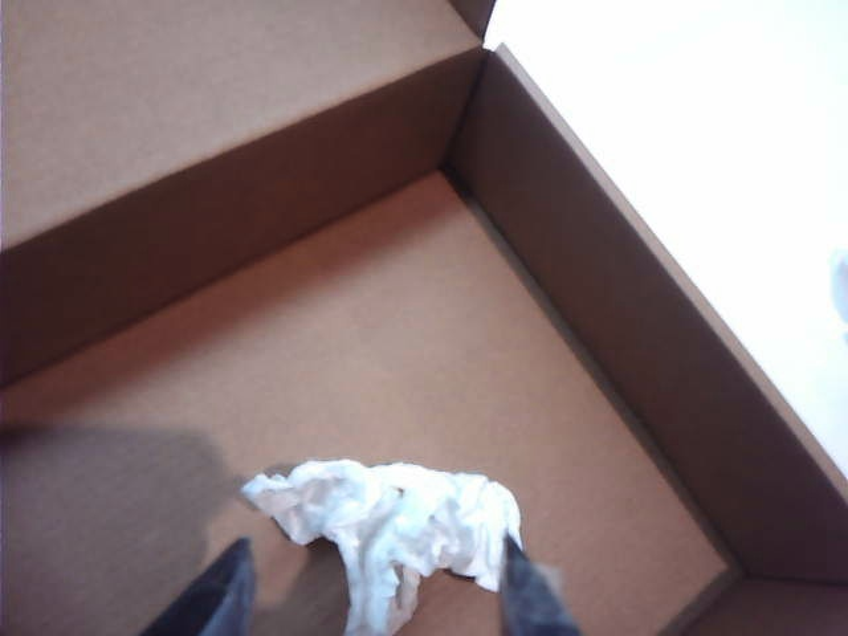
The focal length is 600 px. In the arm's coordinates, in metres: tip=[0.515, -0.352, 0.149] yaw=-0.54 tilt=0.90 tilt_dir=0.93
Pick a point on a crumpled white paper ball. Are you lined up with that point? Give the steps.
Crumpled white paper ball: at (390, 520)
Spot straight below the gripper: (361, 562)
Offset right in the image ≈ 0.007 m
Offset up in the image ≈ 0.010 m
Image right, in the arm's axes = (cos(yaw), sin(yaw)) = (cos(-0.54), sin(-0.54)) = (0.858, -0.514)
Image up, in the arm's axes = (-sin(yaw), cos(yaw)) = (0.514, 0.858)
Move = offset right · image right + offset up · image up = 0.007 · (0.858, -0.514) + 0.010 · (0.514, 0.858) = (0.011, 0.005) m
Target = tip + move = (0.515, -0.352) + (0.011, 0.005) = (0.526, -0.347) m
Length of the move = √(0.011² + 0.005²) = 0.012 m
Lined up (within 0.02 m)? 0.012 < 0.02, so yes
